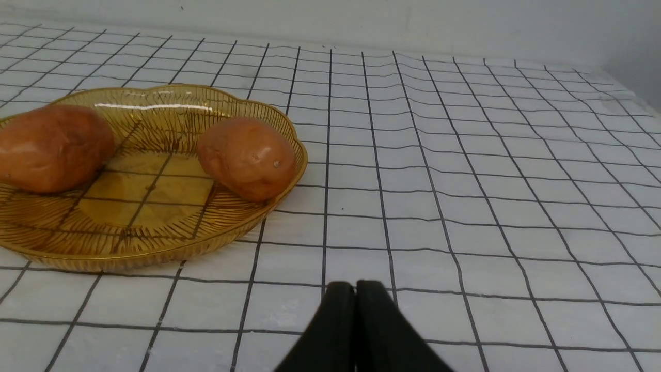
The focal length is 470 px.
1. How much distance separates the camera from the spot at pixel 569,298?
Approx. 0.32 m.
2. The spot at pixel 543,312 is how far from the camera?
Approx. 0.31 m.
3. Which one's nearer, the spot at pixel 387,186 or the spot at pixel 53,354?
The spot at pixel 53,354.
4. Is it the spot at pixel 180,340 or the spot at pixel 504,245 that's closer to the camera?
The spot at pixel 180,340.
